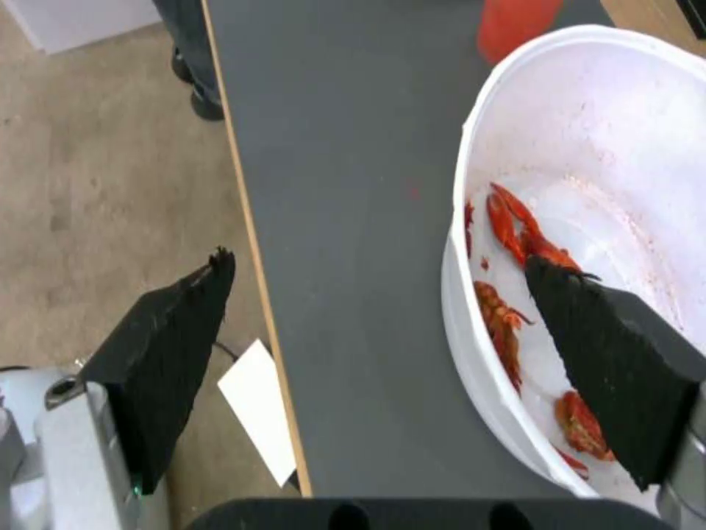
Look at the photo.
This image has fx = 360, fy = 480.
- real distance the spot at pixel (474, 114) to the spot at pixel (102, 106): 1349 mm
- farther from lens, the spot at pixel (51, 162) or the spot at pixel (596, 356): The spot at pixel (51, 162)
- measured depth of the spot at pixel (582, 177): 296 mm
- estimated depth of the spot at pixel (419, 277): 274 mm
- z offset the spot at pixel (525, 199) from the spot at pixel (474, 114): 93 mm
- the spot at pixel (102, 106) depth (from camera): 1163 mm
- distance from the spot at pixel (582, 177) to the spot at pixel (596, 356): 252 mm
